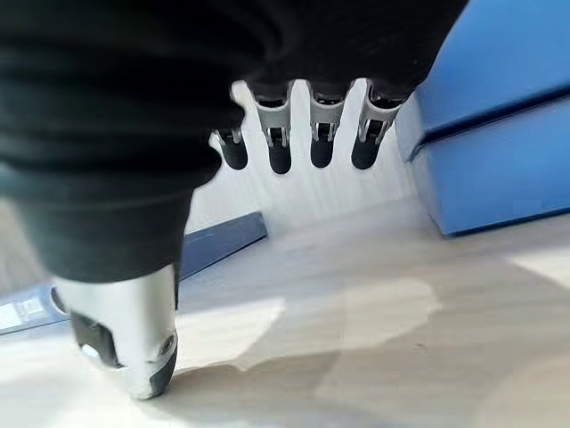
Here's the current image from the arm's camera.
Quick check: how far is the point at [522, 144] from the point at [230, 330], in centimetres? From the point at [522, 144] to the point at [230, 330] it is 17.5 centimetres.
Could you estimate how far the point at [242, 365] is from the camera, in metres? The point at [242, 365] sits 0.110 metres from the camera.
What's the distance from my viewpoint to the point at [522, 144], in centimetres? The point at [522, 144] appears at a camera distance of 14.4 centimetres.
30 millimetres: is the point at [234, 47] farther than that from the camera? yes
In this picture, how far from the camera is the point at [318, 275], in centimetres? The camera sees the point at [318, 275] at a depth of 18.3 centimetres.
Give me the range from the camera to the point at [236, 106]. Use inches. The estimated depth of the point at [236, 106] from the camera is 2.6 inches.
